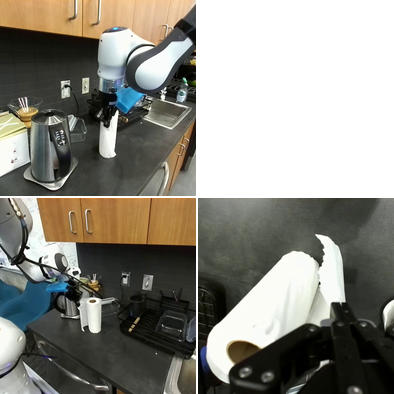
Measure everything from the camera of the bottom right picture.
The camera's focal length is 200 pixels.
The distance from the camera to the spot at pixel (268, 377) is 86 mm.
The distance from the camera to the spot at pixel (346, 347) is 96 mm.
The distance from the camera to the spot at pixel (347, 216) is 290 mm.
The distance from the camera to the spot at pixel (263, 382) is 85 mm.
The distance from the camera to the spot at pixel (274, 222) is 322 mm.
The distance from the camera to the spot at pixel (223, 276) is 398 mm.
